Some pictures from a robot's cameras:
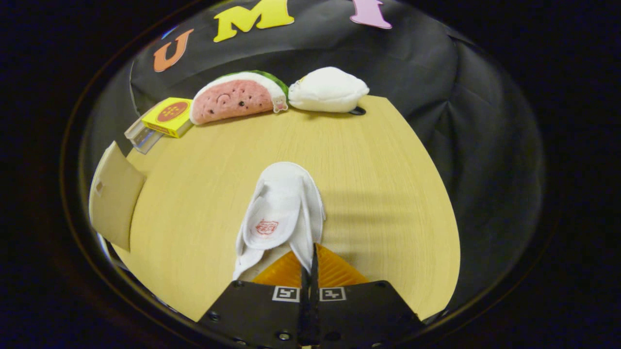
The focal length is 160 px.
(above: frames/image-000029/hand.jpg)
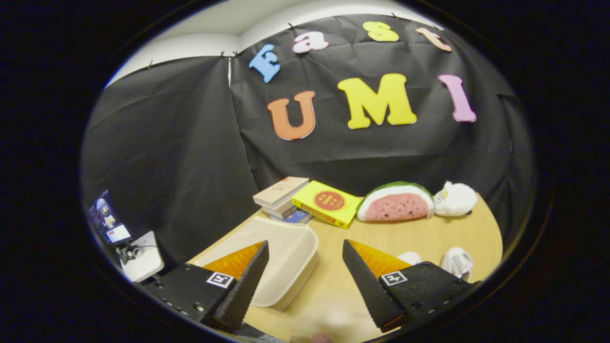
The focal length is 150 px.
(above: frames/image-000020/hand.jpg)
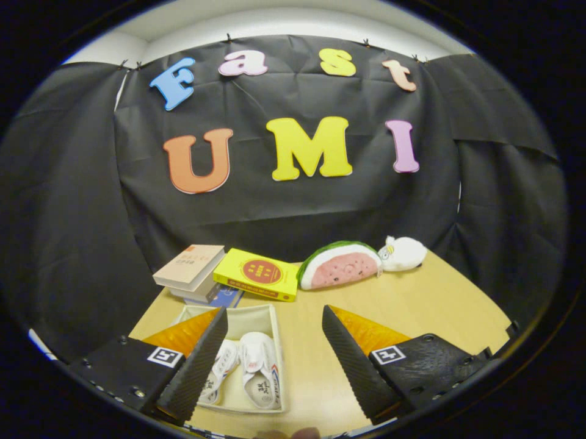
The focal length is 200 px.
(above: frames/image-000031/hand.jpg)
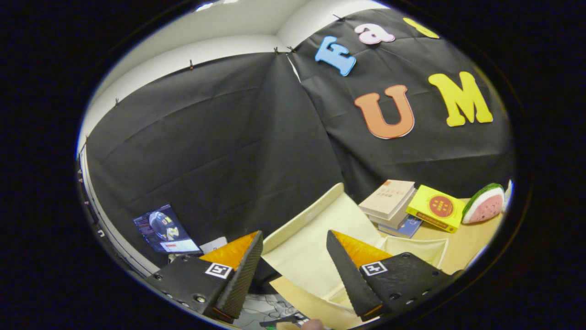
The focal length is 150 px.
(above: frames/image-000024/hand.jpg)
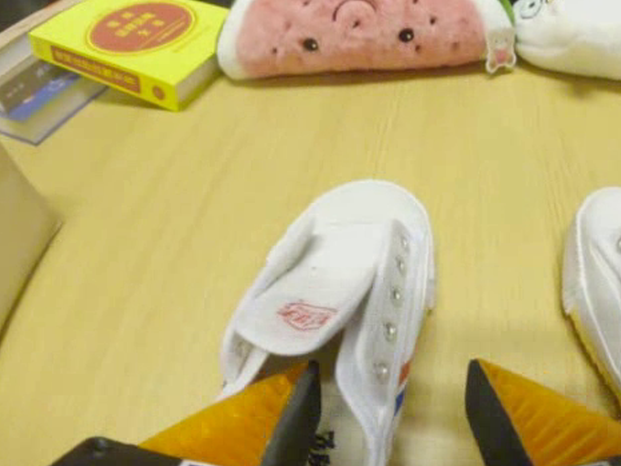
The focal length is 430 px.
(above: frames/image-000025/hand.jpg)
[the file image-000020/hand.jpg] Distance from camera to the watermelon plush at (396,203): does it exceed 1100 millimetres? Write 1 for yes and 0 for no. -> 0
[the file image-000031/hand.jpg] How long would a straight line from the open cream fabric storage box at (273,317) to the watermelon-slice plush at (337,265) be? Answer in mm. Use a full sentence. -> Between the open cream fabric storage box at (273,317) and the watermelon-slice plush at (337,265), the distance is 328 millimetres.
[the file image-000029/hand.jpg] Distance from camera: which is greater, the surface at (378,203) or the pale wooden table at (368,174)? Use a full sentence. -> For the surface at (378,203) versus the pale wooden table at (368,174), the deeper object is the pale wooden table at (368,174).
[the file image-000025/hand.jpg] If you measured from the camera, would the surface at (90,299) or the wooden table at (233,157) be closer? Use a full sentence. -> Of the two, the surface at (90,299) and the wooden table at (233,157), the one nearest the camera is the surface at (90,299).
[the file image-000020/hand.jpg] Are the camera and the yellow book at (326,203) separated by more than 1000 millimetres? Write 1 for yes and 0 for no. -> 0
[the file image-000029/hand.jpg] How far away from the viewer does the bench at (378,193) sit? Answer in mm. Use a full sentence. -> The range from the camera to the bench at (378,193) is 219 millimetres.
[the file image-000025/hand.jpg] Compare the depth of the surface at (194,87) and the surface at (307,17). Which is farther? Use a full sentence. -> Of the surface at (194,87) and the surface at (307,17), the more distant from the viewpoint is the surface at (194,87).
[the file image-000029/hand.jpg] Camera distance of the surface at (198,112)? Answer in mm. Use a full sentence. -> The surface at (198,112) appears at a camera distance of 304 millimetres.
